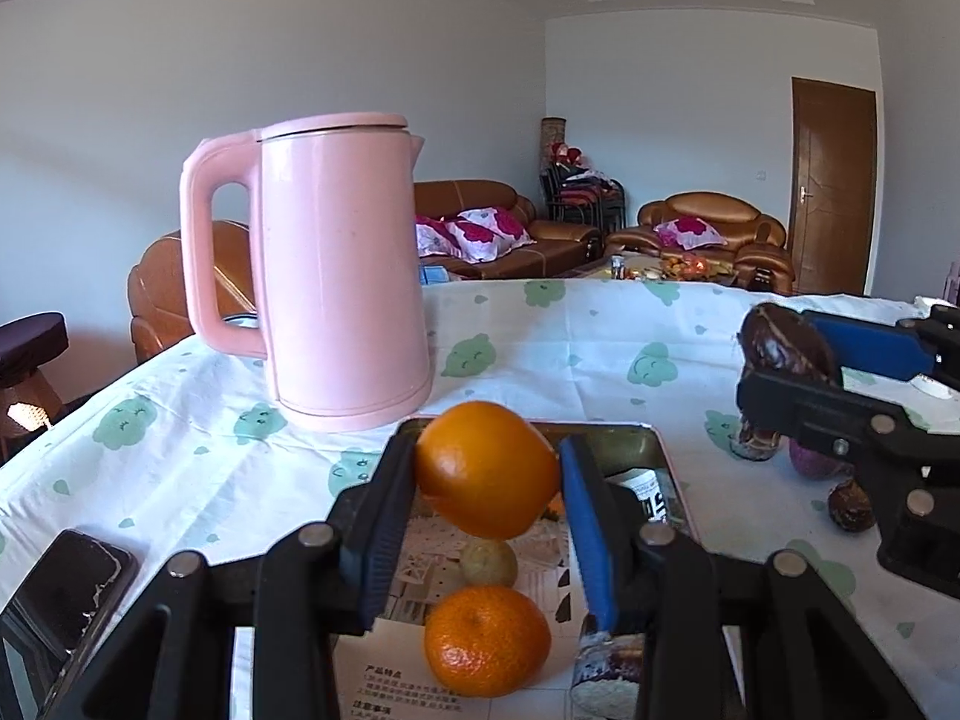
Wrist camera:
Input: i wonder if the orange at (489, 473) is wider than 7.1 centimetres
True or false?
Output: false
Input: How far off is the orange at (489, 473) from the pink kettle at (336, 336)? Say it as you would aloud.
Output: twenty-three centimetres
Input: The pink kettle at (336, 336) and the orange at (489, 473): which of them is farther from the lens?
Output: the pink kettle
